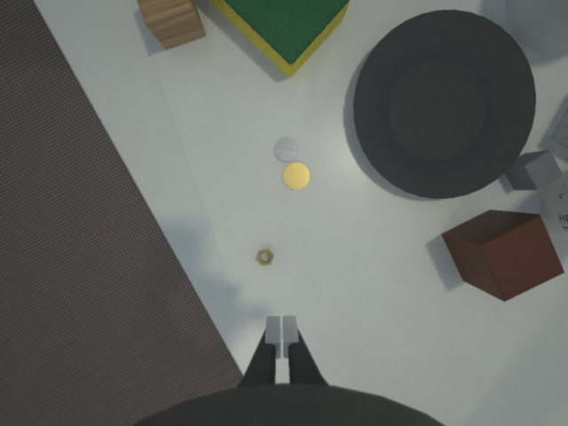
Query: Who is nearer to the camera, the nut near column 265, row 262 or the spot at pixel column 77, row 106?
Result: The nut near column 265, row 262
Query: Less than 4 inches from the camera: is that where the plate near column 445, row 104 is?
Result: No
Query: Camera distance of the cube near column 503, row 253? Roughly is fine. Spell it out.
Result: Eight inches
